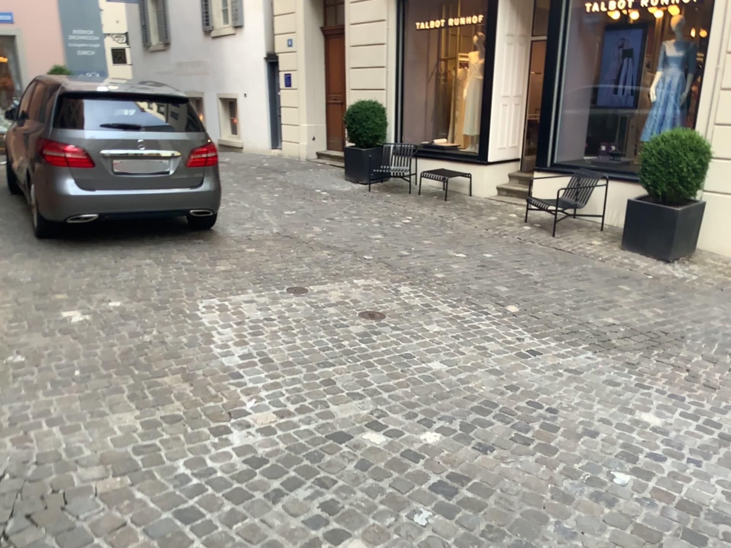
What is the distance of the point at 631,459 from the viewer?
2746 mm

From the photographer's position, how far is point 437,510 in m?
2.23

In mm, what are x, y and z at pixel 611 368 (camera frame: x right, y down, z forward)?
(1638, 611, 3904)

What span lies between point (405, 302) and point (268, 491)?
2.74 m

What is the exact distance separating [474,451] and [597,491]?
0.52 metres

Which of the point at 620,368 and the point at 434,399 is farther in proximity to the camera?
the point at 620,368

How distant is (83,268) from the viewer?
16.3 ft

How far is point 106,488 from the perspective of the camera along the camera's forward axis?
7.16ft

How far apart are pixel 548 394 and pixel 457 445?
0.92 metres

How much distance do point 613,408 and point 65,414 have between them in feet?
9.11

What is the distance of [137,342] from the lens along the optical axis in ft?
11.8

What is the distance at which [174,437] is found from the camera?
259 centimetres

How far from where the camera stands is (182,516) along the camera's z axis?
2.06 m

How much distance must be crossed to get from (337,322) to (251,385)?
1173mm

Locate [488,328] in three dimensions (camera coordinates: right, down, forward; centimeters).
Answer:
(96, 40, 446)

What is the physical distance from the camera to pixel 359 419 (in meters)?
2.89

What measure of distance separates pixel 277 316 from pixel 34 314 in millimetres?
1564

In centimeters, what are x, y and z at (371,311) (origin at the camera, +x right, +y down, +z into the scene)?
(9, 28, 454)

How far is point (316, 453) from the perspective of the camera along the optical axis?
2553 mm
